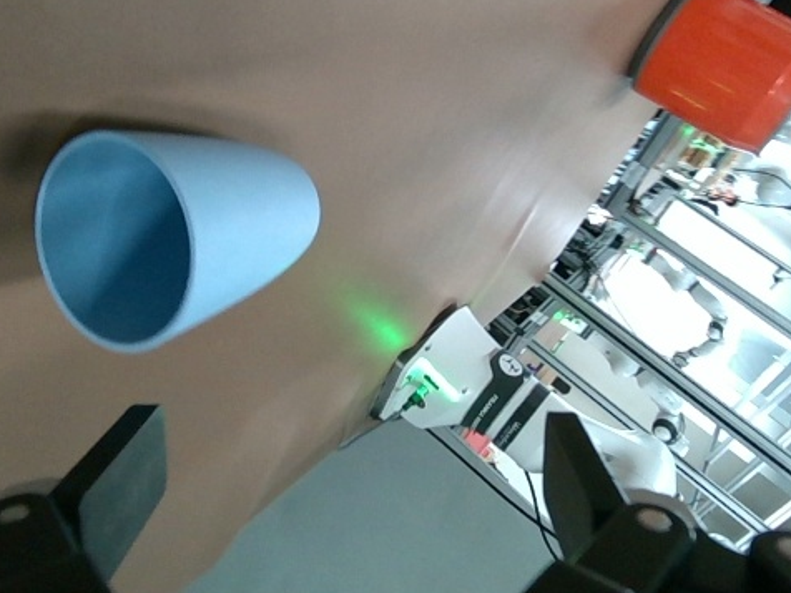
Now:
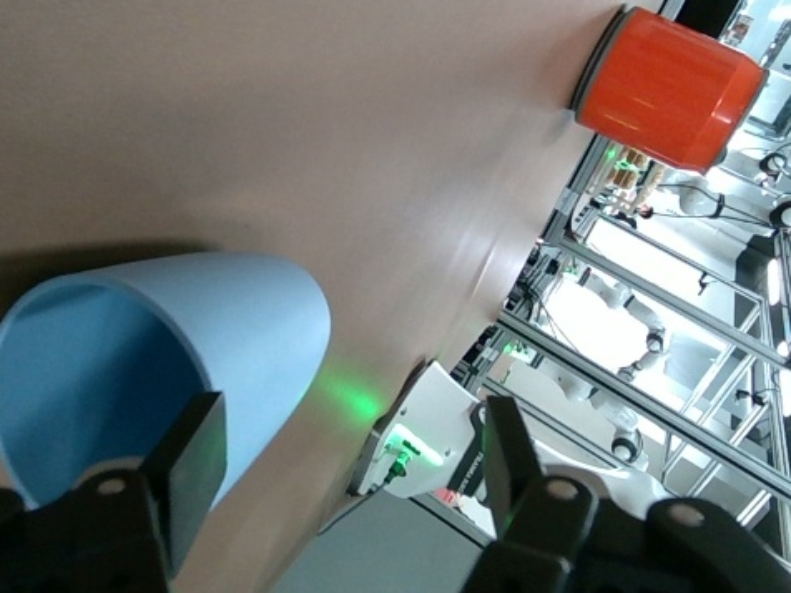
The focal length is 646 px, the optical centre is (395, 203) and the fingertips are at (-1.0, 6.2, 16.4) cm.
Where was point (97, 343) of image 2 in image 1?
[123, 198]
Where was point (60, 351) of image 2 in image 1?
[93, 199]
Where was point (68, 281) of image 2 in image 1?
[101, 137]
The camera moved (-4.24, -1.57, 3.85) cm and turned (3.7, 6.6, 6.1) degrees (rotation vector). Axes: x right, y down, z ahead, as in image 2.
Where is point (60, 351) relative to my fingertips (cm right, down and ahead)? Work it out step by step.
In image 1: (93, 199)
Lens distortion: small
Without the rotation = (93, 199) rotated by (-3.7, -6.6, -6.1) degrees = (-1, 280)
Disparity in y = 280 - 351 = -71 px
Pixels from centre = 280 - 203 = 77 px
Depth = (focal length * move down - pixels from centre * move ahead) / disparity = (646 * (-1.57) - 77 * 3.85) / (-71) = (-1014.22 - 296.45) / (-71) = -1310.67 / (-71) = 18.5 cm
Right of the camera = (x - centre x) * depth / focal length = (60 - 395) * 18.5 / 646 = -9.6 cm
Down from the camera = (y - centre y) * depth / focal length = (351 - 203) * 18.5 / 646 = 4.2 cm
Offset = (right, down, depth) - fingertips = (-9.6, 4.2, 18.5) - (-1.0, 6.2, 16.4) = (-8.6, -2.0, 2.1) cm
Would closing now pinch that exact spot? no
